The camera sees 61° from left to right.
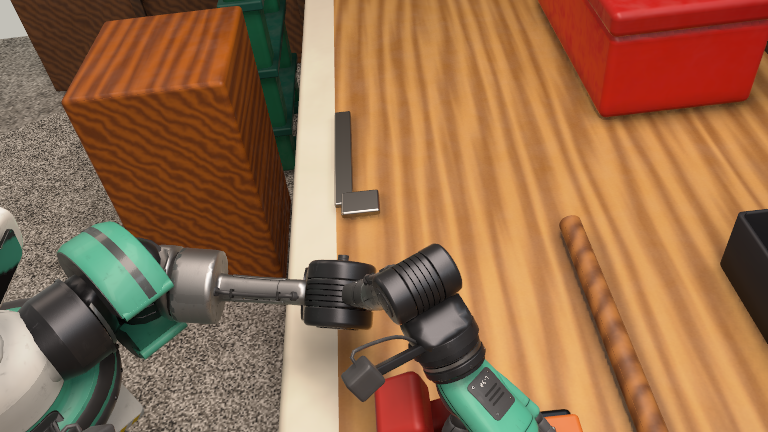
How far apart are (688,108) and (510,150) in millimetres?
380

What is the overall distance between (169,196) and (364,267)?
1.297m

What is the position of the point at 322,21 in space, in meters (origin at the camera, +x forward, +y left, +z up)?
(1.752, 0.165, 0.521)

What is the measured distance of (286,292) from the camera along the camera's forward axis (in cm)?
88.9

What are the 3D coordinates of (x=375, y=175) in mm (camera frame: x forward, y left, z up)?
(1254, 16, 78)

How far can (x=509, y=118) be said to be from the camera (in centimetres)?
134.8

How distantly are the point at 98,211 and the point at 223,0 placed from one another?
1.073 metres

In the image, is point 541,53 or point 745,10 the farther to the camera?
point 541,53

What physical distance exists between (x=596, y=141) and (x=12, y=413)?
105.4cm

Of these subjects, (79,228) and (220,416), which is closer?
(220,416)

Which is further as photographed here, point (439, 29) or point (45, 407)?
point (439, 29)

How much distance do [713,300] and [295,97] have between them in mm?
2429

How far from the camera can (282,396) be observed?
0.921 meters

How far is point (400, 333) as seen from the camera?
97.6 centimetres

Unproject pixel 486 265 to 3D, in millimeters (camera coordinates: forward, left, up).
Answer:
(1059, -166, -80)

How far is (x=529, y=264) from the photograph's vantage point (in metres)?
1.051

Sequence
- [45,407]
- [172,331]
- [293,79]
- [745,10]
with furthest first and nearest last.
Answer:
1. [293,79]
2. [745,10]
3. [172,331]
4. [45,407]

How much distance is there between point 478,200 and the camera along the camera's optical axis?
1.174 m

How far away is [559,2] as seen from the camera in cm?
150.2

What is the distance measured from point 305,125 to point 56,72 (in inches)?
103.15

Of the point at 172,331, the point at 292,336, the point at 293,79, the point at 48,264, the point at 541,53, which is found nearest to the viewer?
the point at 172,331

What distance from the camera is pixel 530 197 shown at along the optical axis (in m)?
1.167

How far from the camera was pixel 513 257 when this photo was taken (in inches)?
41.96
